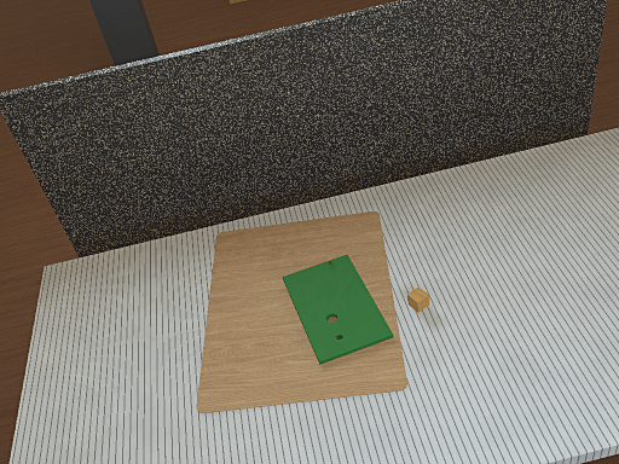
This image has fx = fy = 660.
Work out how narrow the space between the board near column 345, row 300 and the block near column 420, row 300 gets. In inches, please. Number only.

2

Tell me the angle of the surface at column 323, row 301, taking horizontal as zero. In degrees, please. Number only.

0

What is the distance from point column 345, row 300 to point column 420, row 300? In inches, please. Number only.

5

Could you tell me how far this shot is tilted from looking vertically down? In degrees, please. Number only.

49

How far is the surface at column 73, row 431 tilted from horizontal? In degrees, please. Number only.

0

